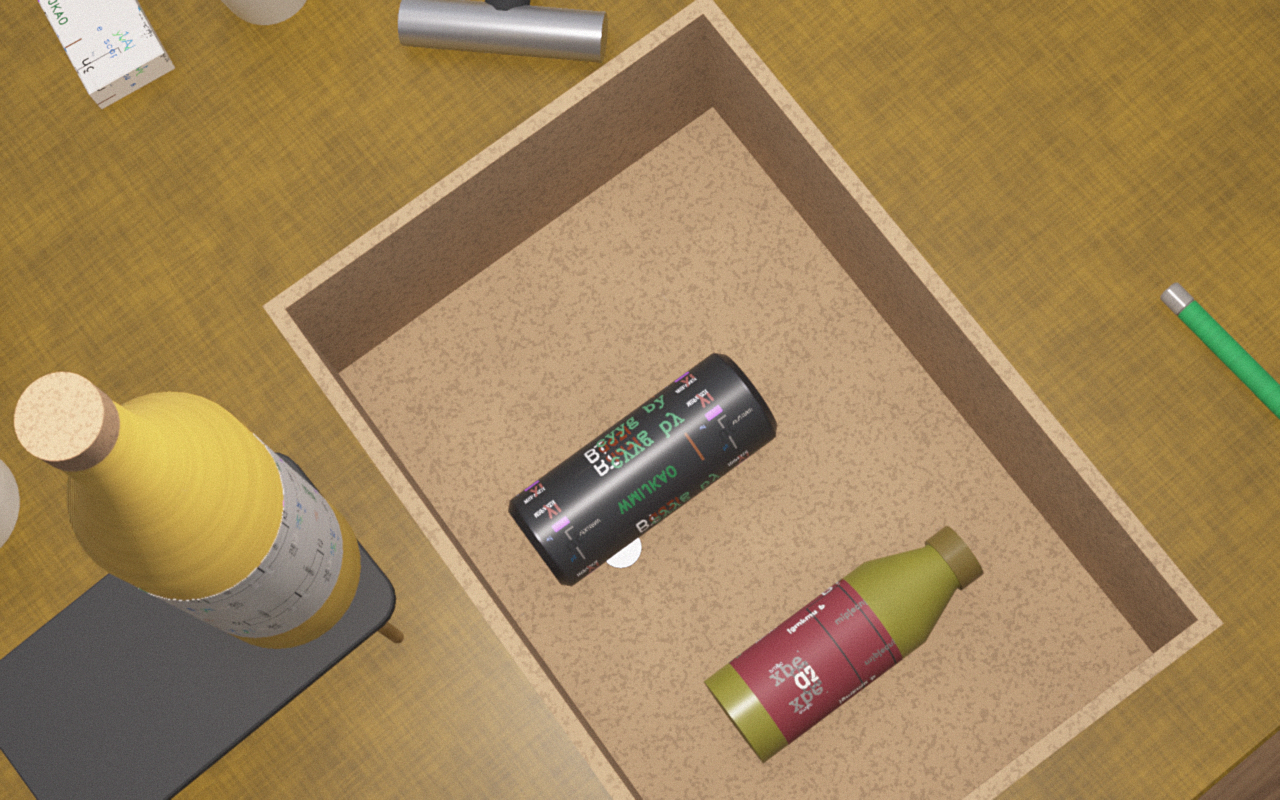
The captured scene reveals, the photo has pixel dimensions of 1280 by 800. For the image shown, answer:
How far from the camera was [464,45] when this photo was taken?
110.1cm

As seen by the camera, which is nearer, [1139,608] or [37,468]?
[1139,608]

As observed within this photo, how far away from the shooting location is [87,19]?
1115 mm

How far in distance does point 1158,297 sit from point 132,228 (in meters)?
0.55

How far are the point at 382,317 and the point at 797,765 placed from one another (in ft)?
1.01

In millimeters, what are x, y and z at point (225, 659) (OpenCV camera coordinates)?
(-193, 121, 955)

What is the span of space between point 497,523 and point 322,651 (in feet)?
0.44

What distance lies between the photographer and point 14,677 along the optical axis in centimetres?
96.0

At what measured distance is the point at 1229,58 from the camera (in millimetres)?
1085

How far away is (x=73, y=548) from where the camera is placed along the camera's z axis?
106.5cm

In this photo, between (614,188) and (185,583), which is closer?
(185,583)

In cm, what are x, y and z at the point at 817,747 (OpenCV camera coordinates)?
(8.8, 17.1, 100.9)

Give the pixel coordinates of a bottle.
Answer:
(194, 509)

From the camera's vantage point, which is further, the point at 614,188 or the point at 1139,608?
the point at 614,188

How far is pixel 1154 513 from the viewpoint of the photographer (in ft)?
3.37

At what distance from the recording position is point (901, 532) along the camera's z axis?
103.3cm

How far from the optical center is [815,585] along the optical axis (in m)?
1.03

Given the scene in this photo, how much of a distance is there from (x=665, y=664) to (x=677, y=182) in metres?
0.26
